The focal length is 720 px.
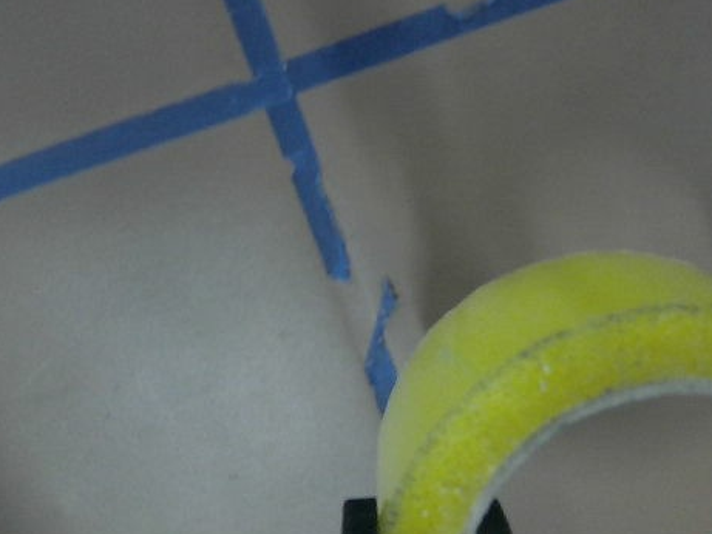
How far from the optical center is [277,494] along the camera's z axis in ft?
0.81

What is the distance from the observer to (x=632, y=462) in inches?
9.65

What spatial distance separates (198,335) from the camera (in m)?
0.23

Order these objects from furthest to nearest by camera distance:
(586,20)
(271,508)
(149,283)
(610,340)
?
1. (271,508)
2. (149,283)
3. (586,20)
4. (610,340)

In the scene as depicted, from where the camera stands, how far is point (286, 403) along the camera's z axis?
0.24m

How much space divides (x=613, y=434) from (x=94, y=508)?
0.18 meters

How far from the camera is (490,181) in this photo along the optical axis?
0.716ft

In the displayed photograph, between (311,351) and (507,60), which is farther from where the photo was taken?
(311,351)

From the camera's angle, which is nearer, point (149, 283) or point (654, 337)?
point (654, 337)

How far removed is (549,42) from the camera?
208 mm

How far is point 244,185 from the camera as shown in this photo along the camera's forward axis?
8.59 inches

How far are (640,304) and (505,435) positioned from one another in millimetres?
33

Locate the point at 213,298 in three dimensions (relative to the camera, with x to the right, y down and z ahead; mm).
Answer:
(-45, 10, 228)

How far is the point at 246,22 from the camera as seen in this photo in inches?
8.10

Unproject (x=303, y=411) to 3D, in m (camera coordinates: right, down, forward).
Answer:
(-0.018, 0.048, 0.239)

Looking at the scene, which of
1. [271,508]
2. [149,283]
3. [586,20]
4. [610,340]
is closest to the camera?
[610,340]

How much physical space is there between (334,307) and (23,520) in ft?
0.44

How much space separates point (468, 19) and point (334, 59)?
0.131 feet

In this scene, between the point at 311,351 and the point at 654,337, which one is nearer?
the point at 654,337

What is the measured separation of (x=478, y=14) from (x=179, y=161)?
97mm

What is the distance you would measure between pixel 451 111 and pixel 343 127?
0.03 m

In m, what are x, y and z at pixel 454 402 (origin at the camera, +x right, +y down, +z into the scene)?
(0.018, 0.024, 0.127)

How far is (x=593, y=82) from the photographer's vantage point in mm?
211
